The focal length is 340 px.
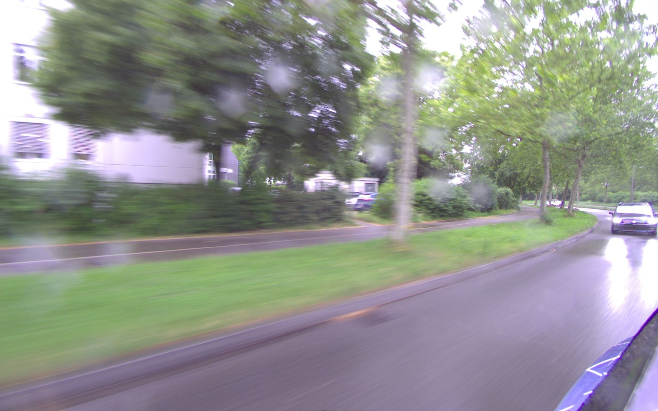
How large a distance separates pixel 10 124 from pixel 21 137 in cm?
76

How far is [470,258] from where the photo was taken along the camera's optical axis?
812 centimetres

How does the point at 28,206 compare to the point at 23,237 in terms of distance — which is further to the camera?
the point at 23,237

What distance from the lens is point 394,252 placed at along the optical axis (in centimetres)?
836

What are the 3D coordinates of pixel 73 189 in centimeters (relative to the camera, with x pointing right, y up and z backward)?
(-718, 34, -975)

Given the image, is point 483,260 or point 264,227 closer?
point 483,260

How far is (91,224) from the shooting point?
33.1 feet

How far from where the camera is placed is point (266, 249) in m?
9.42

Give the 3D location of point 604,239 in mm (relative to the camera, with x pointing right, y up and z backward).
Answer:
(11755, -1553, -14273)

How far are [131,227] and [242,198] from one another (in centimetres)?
399

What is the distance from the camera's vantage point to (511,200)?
41480mm

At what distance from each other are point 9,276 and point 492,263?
9.34 m

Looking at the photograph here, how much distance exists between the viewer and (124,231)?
11.0 m

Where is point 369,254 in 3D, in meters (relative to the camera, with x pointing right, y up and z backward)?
(1.10, -1.24, -8.25)

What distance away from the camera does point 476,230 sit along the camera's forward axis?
47.6ft

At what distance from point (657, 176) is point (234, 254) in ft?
316

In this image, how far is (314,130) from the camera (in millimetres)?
16301

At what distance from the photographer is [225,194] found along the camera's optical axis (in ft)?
42.1

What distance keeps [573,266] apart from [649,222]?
13.4 meters

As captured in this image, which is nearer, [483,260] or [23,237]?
[483,260]

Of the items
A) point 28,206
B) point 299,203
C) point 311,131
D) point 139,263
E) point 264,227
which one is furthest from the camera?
point 311,131

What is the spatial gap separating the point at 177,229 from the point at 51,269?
202 inches

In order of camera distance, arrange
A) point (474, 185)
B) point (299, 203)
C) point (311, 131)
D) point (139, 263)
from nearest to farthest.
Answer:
point (139, 263), point (299, 203), point (311, 131), point (474, 185)
